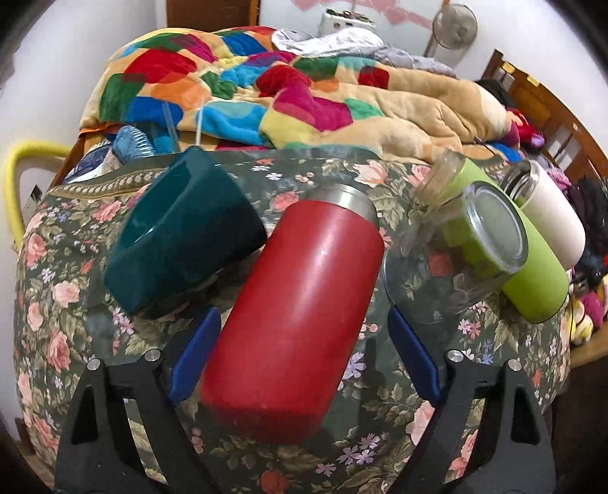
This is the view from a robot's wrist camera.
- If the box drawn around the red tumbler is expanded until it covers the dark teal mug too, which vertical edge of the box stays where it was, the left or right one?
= right
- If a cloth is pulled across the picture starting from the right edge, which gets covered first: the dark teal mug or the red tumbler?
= the red tumbler
